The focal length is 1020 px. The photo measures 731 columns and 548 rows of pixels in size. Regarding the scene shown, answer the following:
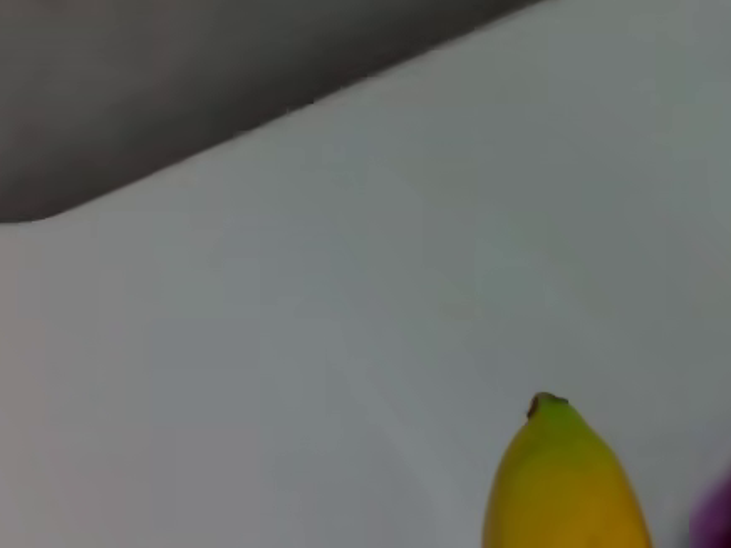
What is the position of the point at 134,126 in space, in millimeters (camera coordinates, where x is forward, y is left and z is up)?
(526, 118, 76)

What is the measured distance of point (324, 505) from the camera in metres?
0.395

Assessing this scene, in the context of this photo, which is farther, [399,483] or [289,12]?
[289,12]

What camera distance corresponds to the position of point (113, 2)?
0.476m

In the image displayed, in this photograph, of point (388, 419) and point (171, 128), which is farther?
point (171, 128)

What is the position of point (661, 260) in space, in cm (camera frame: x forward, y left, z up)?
(43.9, -12.6, 0.6)

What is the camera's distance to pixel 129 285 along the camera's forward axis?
0.468m

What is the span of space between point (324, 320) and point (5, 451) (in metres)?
0.143

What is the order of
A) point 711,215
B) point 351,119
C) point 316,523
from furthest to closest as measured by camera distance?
1. point 351,119
2. point 711,215
3. point 316,523

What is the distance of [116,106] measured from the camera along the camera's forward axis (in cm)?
51.3

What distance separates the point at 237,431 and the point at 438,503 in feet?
0.289

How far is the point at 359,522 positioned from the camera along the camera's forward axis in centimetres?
39.0

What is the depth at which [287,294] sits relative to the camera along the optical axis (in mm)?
460

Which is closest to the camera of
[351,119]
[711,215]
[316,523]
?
[316,523]

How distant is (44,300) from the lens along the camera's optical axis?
0.465 m

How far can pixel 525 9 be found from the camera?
0.570 metres

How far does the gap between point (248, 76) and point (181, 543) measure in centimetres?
26.0

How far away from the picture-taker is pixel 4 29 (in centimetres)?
45.8

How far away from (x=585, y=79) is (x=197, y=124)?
20.4cm

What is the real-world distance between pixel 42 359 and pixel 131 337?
3.9cm

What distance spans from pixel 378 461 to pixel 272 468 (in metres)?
0.042

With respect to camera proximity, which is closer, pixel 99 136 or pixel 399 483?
pixel 399 483

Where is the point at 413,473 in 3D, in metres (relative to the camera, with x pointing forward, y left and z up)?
(0.400, -0.019, -0.079)
